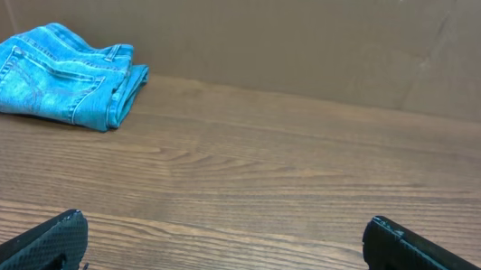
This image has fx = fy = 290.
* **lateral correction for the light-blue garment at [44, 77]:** left
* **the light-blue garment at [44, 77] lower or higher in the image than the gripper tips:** higher
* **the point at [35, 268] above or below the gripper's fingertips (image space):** below
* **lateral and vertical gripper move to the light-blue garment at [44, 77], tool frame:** left: 10.8 inches / down: 2.3 inches
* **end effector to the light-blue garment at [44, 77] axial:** 13.8 inches
